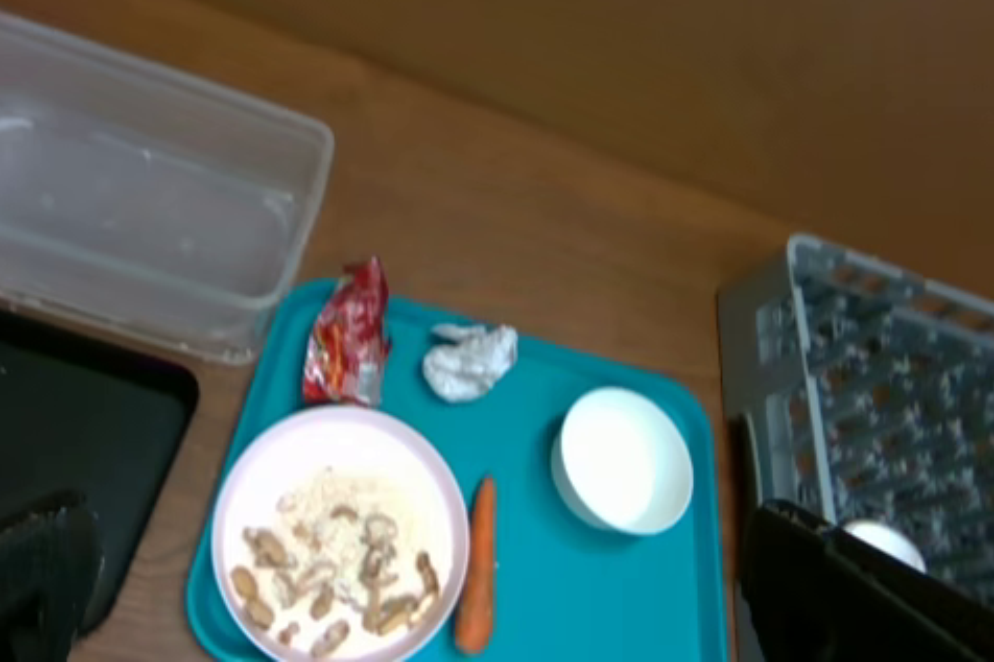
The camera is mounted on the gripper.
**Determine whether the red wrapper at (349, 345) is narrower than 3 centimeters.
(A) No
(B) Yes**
A

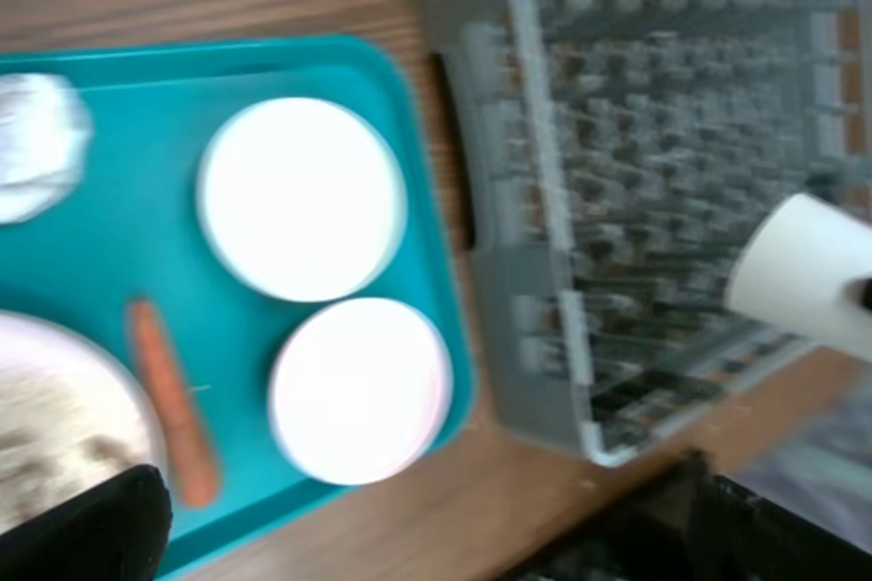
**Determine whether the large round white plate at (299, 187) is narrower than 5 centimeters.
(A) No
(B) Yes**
A

